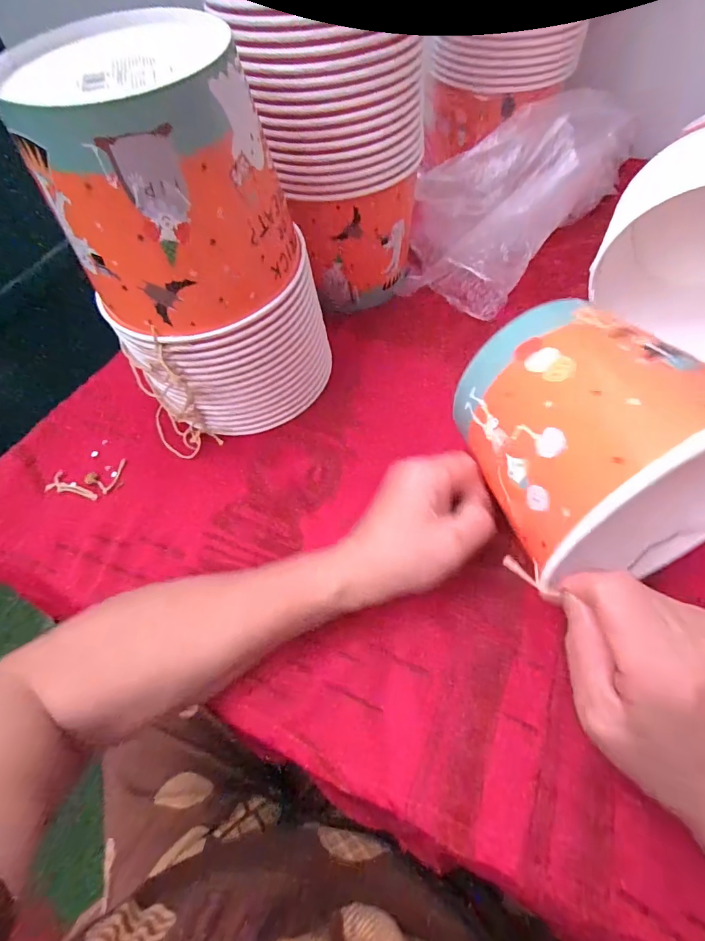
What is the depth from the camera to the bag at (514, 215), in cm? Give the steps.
Opposite edges: (594, 89), (401, 294)
Actual span parallel to the image plane ≈ 30.0 cm
Span in the image = √((594 − 401)² + (294 − 89)²) = 282 px
Focal length ≈ 440 px
Distance = focal length × actual span / span in the image = 440 × 30.0 / 282 = 46.8 cm
